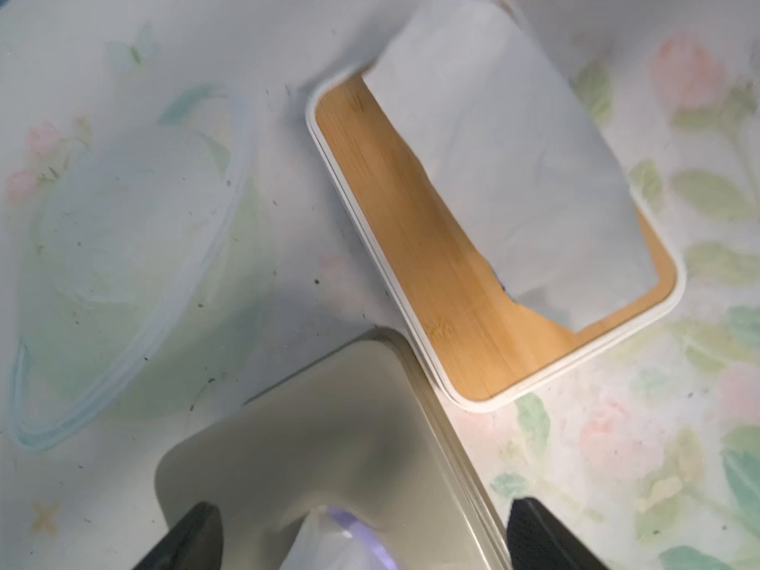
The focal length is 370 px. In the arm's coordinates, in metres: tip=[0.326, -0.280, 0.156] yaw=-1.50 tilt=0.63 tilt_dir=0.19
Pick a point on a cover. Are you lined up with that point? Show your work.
Cover: at (305, 427)
Going straight down, the gripper lands at: (375, 462)
Offset right in the image ≈ -0.026 m
Offset up in the image ≈ 0.011 m
Image right, in the arm's axes = (cos(yaw), sin(yaw)) = (cos(-1.50), sin(-1.50)) = (0.071, -0.997)
Image up, in the arm's axes = (-sin(yaw), cos(yaw)) = (0.997, 0.071)
Move = offset right · image right + offset up · image up = -0.026 · (0.071, -0.997) + 0.011 · (0.997, 0.071) = (0.009, 0.027) m
Goal = tip + move = (0.326, -0.280) + (0.009, 0.027) = (0.335, -0.253) m
Distance to move = √(0.009² + 0.027²) = 0.028 m
Lined up (within 0.02 m)? 0.028 ≥ 0.02, so no
